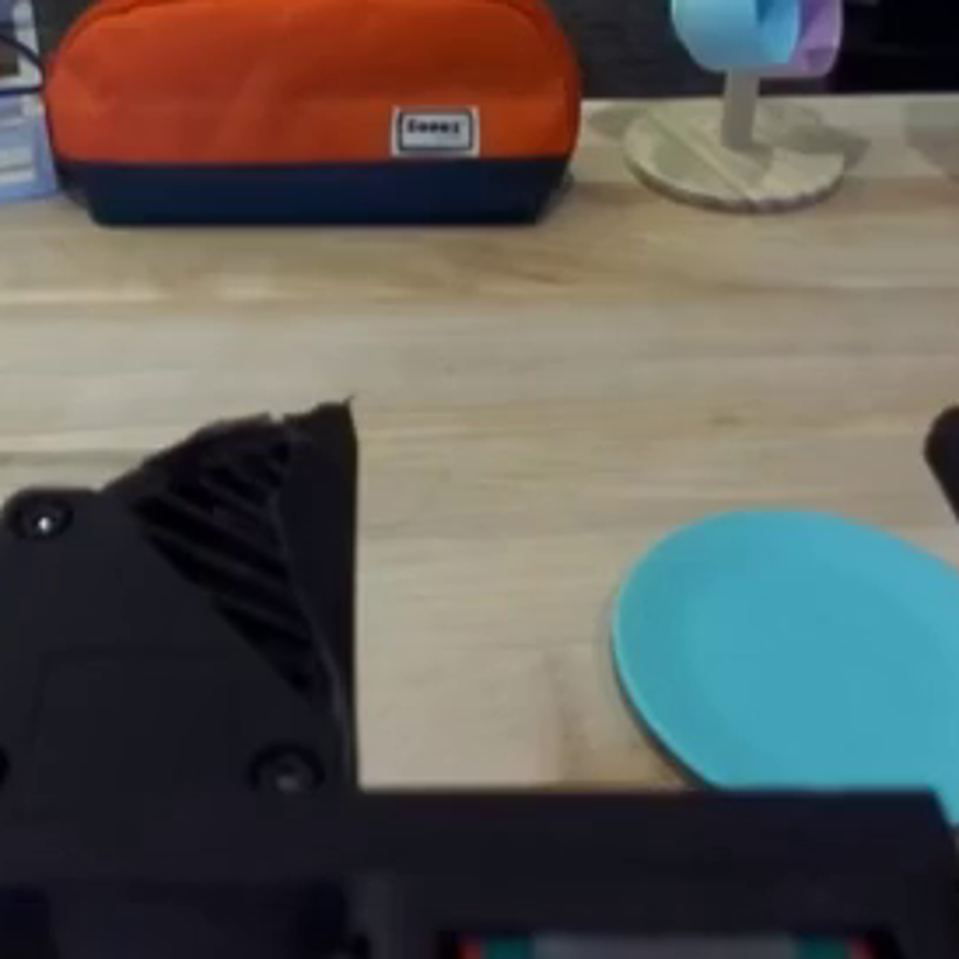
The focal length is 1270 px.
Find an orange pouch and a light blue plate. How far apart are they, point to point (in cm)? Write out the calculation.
Orange pouch: at (302, 99), depth ≈ 54.1 cm
Light blue plate: at (824, 663), depth ≈ 36.2 cm
Gap in the image plane ≈ 24.9 cm
Depth gap = 54.1 - 36.2 = 17.9 cm
Straight-line distance = √(gap in the image plane² + depth gap²) = √(24.9² + 17.9²) = 30.7 cm
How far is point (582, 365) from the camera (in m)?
0.483
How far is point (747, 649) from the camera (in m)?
0.366
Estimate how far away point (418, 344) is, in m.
0.495
